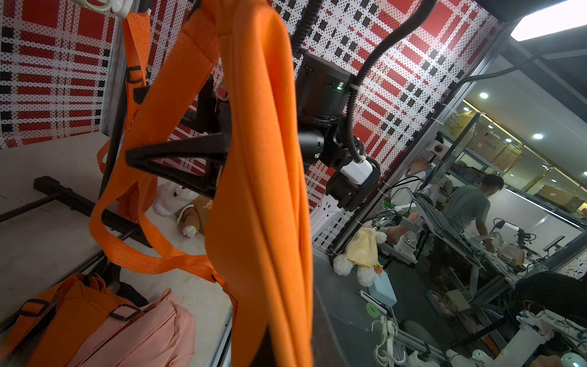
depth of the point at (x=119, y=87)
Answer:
Estimated at 74.3 cm.
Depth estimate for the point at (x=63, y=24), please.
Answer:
That's 54.3 cm.
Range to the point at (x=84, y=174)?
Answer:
The point at (x=84, y=174) sits about 60.0 cm away.
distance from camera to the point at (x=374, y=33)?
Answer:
62.6 cm, roughly.
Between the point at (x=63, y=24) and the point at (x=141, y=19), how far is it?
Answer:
Roughly 42.5 cm.
